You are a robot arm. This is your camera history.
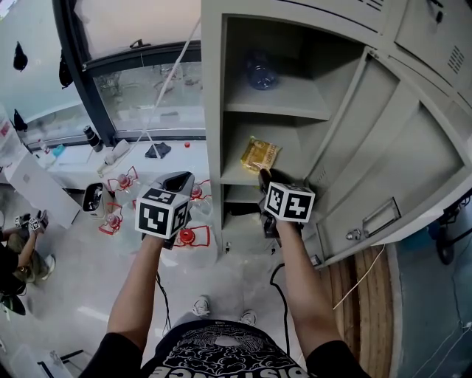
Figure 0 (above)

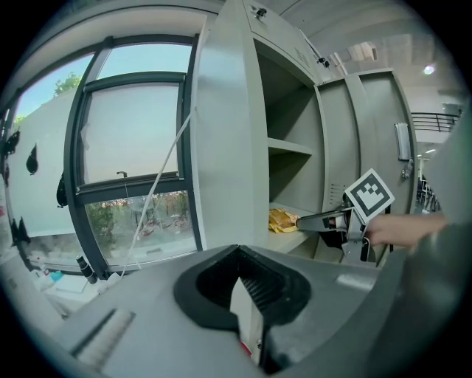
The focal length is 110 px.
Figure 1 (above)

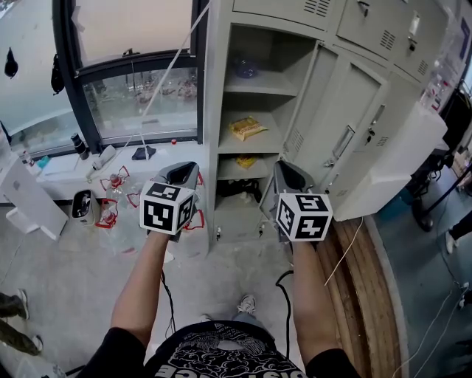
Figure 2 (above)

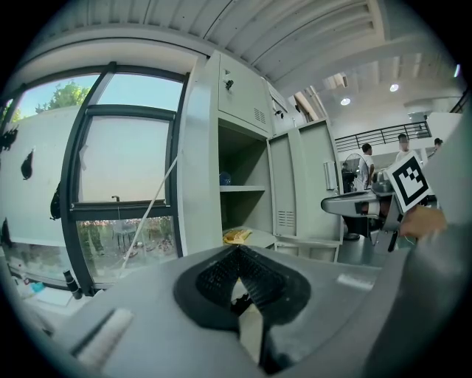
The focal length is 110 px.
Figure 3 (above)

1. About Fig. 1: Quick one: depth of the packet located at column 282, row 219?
25.6 cm
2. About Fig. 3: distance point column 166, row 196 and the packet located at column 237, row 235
69.4 cm
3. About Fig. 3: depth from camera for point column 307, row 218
33.9 cm
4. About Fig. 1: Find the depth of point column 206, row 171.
34.4 cm
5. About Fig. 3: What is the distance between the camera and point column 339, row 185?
26.3 cm
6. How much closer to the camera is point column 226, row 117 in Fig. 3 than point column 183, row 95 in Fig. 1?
29.6 cm
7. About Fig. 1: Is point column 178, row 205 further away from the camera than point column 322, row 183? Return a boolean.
true
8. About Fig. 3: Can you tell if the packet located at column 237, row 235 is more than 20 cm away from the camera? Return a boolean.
true
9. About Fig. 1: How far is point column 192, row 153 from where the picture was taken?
61.7 cm
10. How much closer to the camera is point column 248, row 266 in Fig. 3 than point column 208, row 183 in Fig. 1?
25.1 cm
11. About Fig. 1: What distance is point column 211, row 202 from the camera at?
33.7 cm
